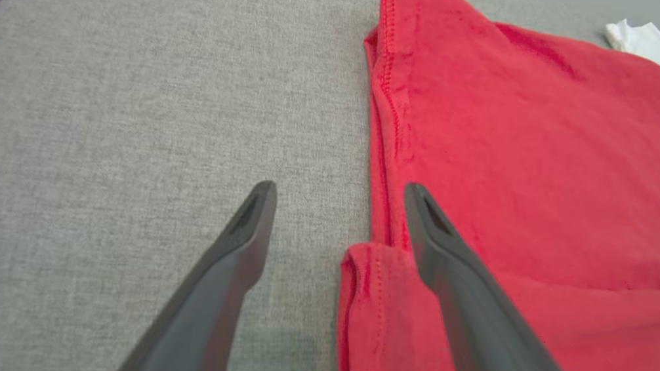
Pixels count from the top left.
Query: Is the separation between the spot at pixel (544, 25) and the camera under 50 centimetres?
Options: No | Yes
Result: Yes
Query: Quick one: depth of the spot at pixel (334, 157)?
Options: 3.4 centimetres | 1.6 centimetres | 15.7 centimetres | 7.3 centimetres
Result: 15.7 centimetres
Query: How far into the scene is the spot at pixel (285, 97), counting from the camera?
Options: 9.5 centimetres | 16.3 centimetres
Result: 16.3 centimetres
